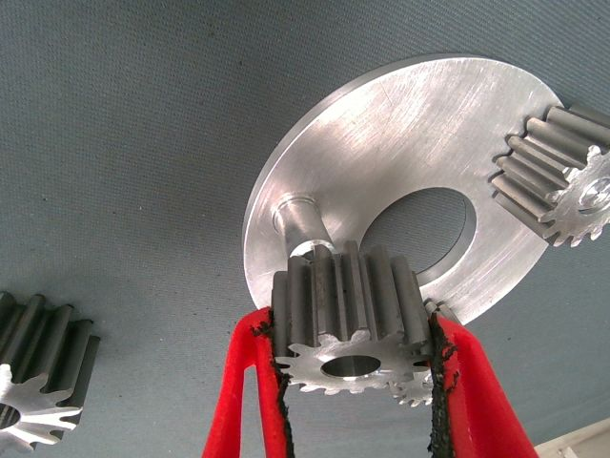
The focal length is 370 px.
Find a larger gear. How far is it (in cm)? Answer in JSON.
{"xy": [39, 372], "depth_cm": 11.1}
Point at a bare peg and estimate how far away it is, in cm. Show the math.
Pixel: (300, 219)
Edges: (279, 234), (321, 217)
Size in the image = √((321 − 279)² + (234 − 217)²) = 45 px
Physical size ≈ 1.5 cm
Distance = focal length × physical size ÷ size in the image = 370 × 1.5 ÷ 45 = 12.3 cm
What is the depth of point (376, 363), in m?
0.096
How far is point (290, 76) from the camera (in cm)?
10.8
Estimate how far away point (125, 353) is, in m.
0.155
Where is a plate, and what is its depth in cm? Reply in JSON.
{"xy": [400, 125], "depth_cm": 11.7}
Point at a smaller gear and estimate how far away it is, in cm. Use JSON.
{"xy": [347, 320], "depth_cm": 8.2}
